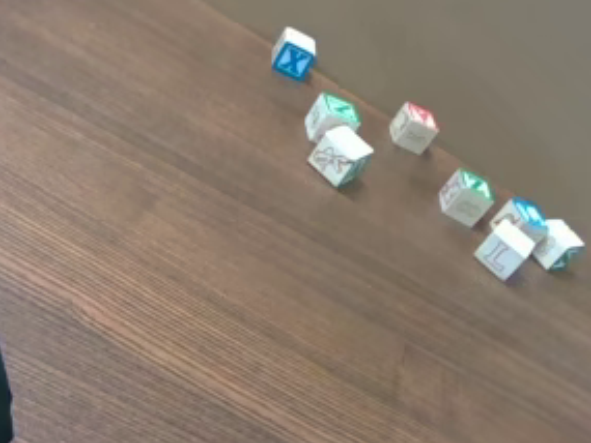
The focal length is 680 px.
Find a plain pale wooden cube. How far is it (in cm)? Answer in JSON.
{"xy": [507, 247], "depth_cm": 50.3}
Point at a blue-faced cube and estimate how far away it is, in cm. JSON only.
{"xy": [293, 48], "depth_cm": 58.4}
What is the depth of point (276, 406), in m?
0.308
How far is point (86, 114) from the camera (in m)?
0.402
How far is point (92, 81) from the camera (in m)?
0.433
